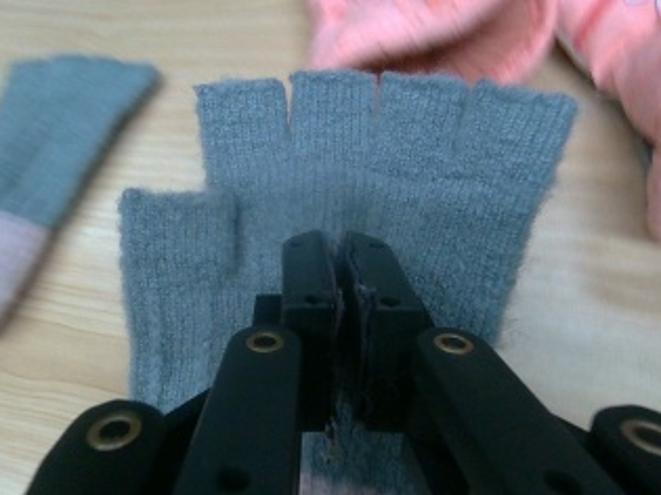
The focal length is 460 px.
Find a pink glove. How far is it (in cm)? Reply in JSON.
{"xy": [477, 38], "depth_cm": 17.8}
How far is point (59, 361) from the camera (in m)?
0.174
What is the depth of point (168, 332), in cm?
10.1
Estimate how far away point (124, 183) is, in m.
0.211
